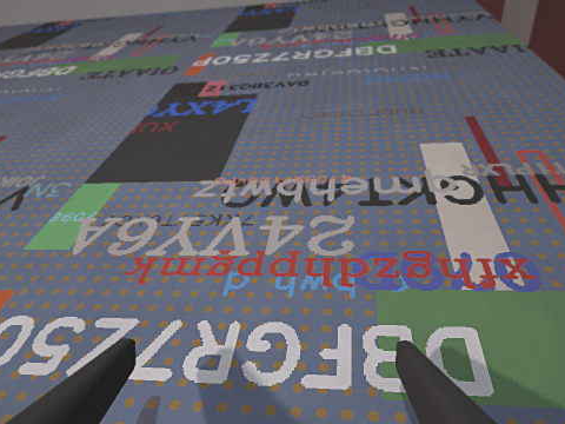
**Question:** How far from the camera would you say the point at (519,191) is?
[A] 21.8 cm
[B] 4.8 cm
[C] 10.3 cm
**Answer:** A

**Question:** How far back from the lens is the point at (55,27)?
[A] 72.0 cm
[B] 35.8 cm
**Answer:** A

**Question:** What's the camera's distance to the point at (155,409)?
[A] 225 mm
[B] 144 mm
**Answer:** B

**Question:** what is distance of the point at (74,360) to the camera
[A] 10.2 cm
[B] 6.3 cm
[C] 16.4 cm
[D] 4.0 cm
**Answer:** C

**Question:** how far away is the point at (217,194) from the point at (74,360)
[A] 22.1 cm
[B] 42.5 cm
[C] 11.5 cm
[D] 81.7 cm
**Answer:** C

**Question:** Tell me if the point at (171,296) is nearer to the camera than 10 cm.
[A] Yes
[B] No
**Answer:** B

